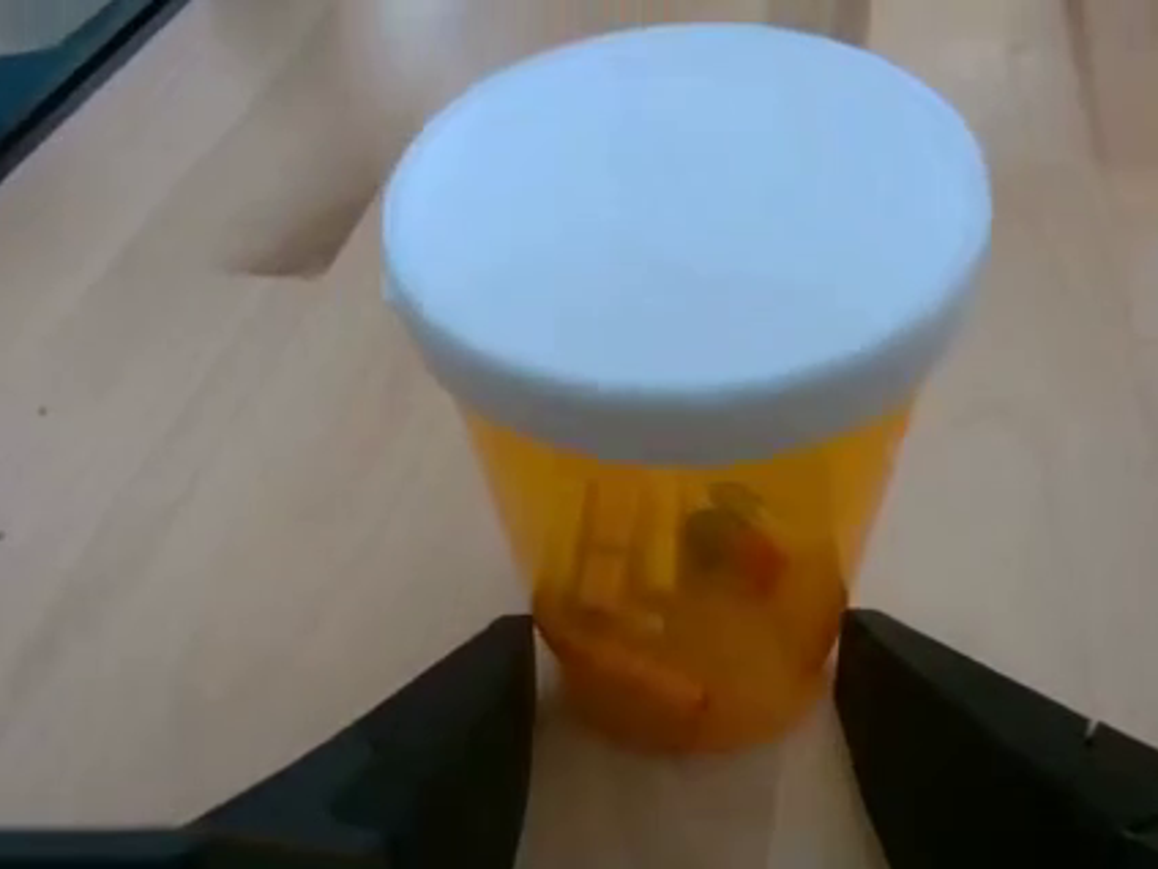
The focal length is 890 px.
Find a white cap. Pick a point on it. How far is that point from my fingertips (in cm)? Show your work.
Where the fingertips would meet: at (688, 647), depth ≈ 10.9 cm
White cap: at (692, 200), depth ≈ 6.0 cm
Forward = object depth - fingertip depth = 6.0 - 10.9 = -4.9 cm
Right of the fingertips ≈ -0.4 cm
Down from the fingertips ≈ -3.8 cm
Distance = √(forward² + right² + down²) = √((-4.9)² + (-0.4)² + (-3.8)²) = 6.2 cm
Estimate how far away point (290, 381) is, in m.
0.14
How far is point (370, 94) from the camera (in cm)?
19.3
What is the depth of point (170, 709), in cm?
10.9
